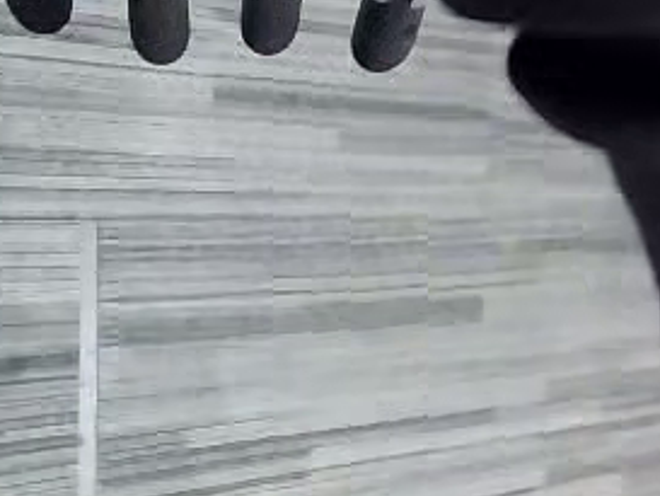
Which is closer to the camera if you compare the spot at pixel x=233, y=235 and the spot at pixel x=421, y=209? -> The spot at pixel x=233, y=235.
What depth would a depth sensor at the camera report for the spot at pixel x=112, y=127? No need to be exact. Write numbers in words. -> Fifty-nine centimetres.
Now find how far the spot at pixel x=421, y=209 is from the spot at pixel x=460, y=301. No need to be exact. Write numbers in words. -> Eleven centimetres.
